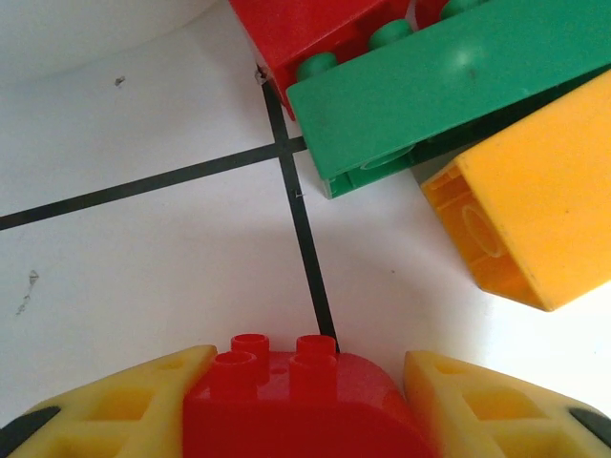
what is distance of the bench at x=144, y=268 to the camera 0.104 metres
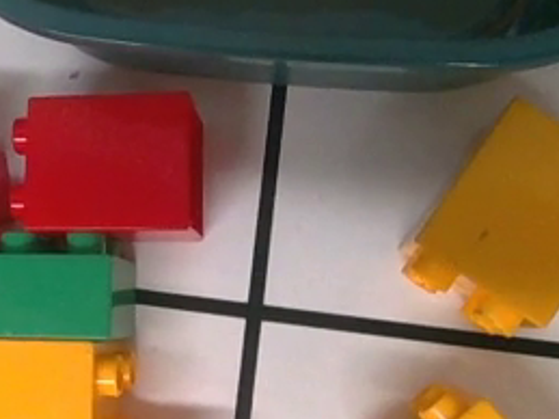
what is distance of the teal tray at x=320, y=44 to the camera 0.157 metres
